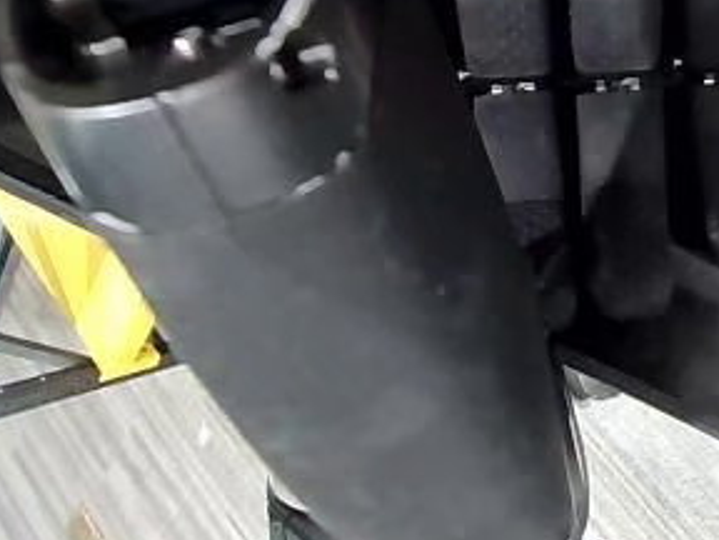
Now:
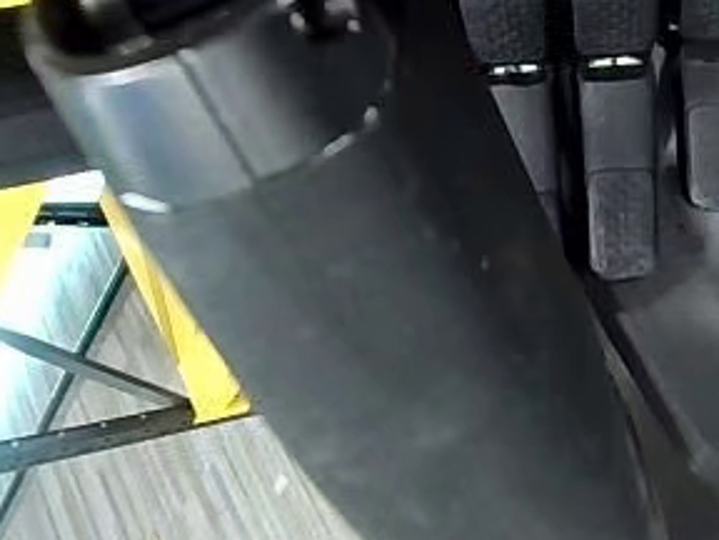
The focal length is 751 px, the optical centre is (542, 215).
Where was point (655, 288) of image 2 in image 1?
out of view
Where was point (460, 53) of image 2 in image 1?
on the gripper
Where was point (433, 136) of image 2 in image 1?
on the gripper
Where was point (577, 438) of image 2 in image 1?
on the gripper
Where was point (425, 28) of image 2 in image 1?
on the gripper
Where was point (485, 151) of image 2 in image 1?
on the gripper
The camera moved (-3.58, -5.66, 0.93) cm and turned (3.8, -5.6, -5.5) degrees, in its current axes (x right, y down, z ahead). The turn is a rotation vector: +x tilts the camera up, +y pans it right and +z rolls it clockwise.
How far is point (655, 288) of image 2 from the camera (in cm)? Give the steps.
In image 1: out of view, so can't triangulate
Estimated depth ~ 16.2 cm
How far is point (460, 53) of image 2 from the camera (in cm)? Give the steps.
In image 1: it moves with the camera, so can't triangulate
Estimated depth ~ 7.0 cm
